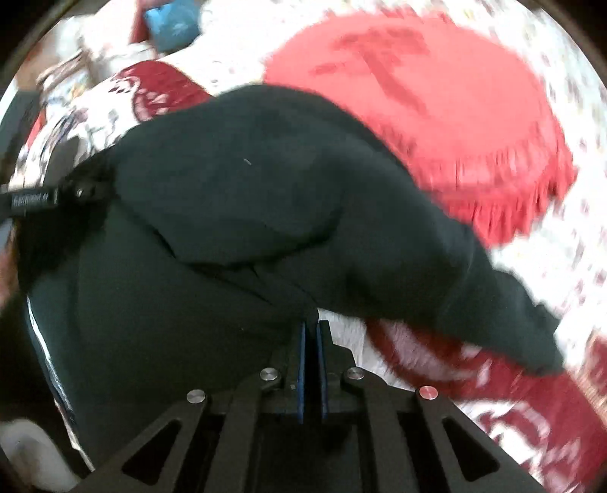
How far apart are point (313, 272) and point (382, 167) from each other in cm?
6.5

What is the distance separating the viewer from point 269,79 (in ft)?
0.698

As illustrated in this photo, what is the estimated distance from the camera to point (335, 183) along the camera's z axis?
111 mm

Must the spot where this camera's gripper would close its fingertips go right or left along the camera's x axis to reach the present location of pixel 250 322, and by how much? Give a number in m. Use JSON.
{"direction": "left", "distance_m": 0.030}

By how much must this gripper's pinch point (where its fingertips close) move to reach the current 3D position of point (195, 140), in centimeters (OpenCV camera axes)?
(-7.8, -12.7, 0.4)

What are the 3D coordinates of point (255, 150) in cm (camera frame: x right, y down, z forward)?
(-3.0, -7.2, 12.7)

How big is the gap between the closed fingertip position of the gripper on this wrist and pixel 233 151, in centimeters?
12.0

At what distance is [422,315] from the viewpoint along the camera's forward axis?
110mm

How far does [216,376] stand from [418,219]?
4.94 inches

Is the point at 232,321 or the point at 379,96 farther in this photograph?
the point at 379,96

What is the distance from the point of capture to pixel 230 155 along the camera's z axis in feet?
0.424

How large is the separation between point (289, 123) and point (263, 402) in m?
0.149

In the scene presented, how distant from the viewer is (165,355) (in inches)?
4.07

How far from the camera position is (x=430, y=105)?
5.38 inches

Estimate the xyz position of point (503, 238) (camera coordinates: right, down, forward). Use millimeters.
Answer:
(193, -30, 165)

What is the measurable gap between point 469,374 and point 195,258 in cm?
18.1

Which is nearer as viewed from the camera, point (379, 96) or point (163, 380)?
point (163, 380)

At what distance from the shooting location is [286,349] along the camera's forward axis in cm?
9.5

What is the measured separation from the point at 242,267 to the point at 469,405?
16.1cm

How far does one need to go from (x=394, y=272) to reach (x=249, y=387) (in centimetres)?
8.0

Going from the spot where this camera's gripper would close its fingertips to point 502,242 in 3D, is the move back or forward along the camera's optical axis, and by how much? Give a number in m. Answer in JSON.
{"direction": "forward", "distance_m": 0.038}

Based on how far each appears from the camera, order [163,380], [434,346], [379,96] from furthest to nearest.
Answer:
[379,96] → [434,346] → [163,380]

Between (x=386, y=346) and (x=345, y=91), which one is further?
(x=345, y=91)

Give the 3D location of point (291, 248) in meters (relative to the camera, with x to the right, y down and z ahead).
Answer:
(-0.007, -0.011, 0.121)

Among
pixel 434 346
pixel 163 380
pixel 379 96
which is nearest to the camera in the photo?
pixel 163 380

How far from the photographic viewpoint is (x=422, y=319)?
4.45 inches

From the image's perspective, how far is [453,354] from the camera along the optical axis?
0.116m
